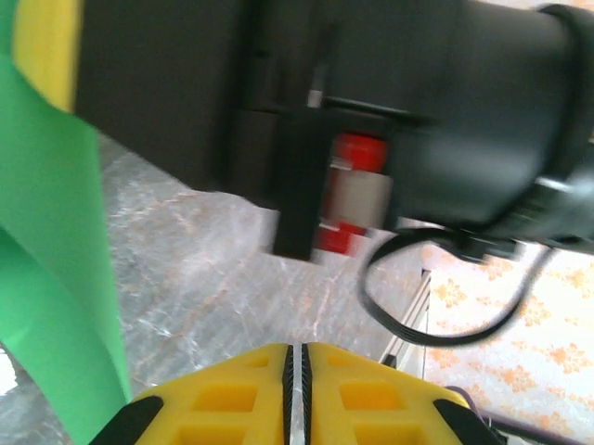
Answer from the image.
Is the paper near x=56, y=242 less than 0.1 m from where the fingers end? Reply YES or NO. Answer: YES
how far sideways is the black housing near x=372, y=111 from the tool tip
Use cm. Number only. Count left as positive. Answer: -1.1
